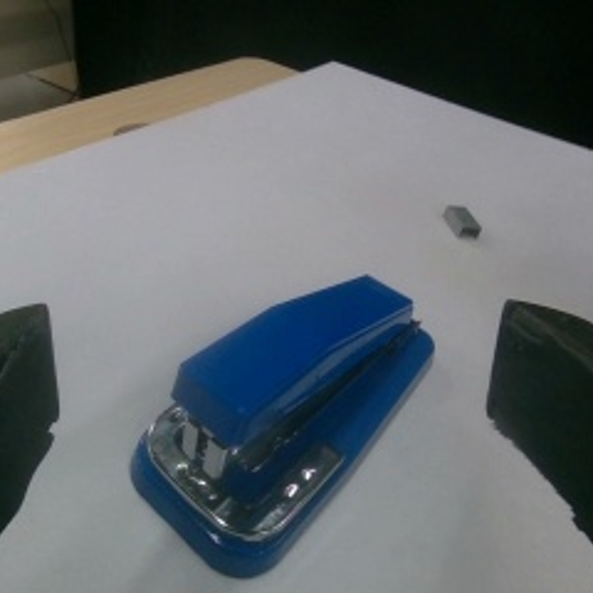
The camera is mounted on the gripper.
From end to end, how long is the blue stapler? Around 11.4 cm.
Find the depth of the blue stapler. Around 14.7 cm.
